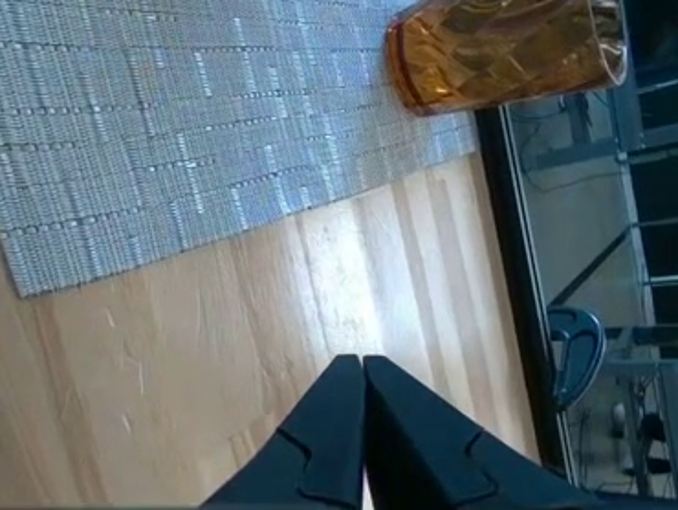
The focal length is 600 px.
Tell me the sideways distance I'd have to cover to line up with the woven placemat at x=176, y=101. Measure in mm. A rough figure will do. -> 62 millimetres to the left
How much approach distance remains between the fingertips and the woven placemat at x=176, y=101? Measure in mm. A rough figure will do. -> approx. 144 millimetres
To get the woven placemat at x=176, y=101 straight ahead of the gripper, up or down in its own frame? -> up
